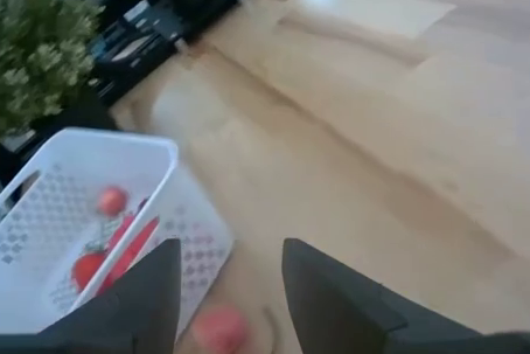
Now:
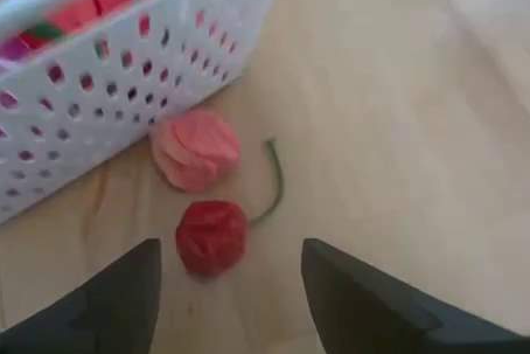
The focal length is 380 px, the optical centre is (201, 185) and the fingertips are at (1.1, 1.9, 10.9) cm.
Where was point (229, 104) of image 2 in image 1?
[234, 271]
